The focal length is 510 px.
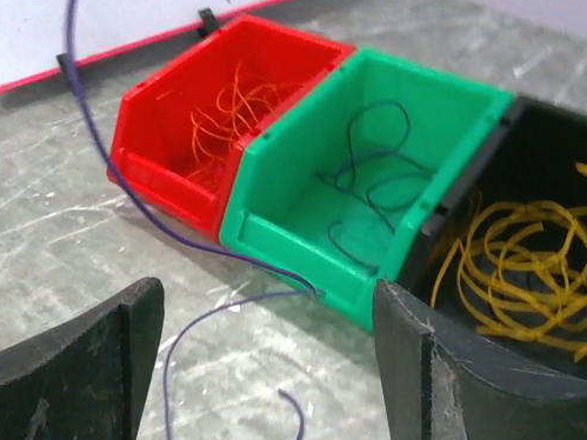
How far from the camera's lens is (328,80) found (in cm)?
36.8

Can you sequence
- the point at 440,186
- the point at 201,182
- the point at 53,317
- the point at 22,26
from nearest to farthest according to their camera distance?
the point at 440,186, the point at 53,317, the point at 201,182, the point at 22,26

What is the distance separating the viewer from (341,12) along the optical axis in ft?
1.965

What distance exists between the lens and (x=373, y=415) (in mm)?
286

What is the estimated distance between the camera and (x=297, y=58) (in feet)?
1.404

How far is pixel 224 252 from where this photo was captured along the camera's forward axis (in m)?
0.364

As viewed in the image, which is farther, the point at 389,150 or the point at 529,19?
the point at 529,19

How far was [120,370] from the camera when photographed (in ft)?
0.377

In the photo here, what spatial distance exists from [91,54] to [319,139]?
0.948ft

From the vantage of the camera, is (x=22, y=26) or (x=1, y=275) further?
(x=22, y=26)

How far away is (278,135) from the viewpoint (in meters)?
0.332

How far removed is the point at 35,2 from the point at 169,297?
0.352m

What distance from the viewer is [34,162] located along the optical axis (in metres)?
0.461

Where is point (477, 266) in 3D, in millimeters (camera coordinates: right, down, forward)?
(122, 31, 341)

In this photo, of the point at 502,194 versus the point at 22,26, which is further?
the point at 22,26

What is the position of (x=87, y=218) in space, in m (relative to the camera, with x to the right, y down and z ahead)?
(-0.166, -0.001, 0.409)

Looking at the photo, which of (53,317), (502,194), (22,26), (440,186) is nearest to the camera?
(440,186)

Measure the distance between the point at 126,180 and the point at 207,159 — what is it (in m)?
0.077

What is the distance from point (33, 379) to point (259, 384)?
239 mm

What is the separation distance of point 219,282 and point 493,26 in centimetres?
41.6

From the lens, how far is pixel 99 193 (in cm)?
42.6

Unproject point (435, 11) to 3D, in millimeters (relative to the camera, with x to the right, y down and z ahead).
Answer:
(161, -236, 583)

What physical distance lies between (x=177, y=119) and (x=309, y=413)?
10.00 inches
